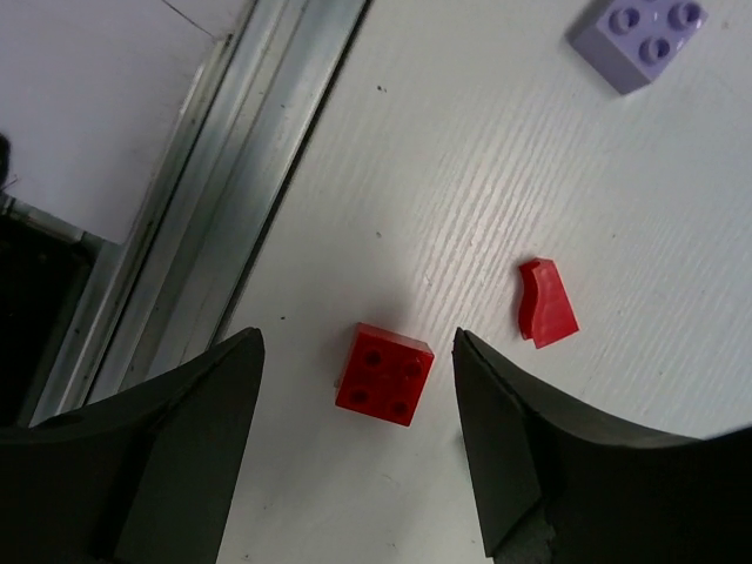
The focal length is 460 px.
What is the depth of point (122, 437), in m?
0.07
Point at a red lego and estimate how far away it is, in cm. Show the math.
Position in the image: (388, 367)
Edge pixels: (372, 415), (397, 334)
Size in pixels = sqrt((397 - 372)^2 + (415 - 334)^2) = 85 px
Actual size: about 3.4 cm
Distance = focal length * actual size / size in pixels = 460 * 3.4 / 85 = 18.4 cm
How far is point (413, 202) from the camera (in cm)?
19.0
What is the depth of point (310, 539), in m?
0.21
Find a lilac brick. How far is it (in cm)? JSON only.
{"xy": [636, 35], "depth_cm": 16.9}
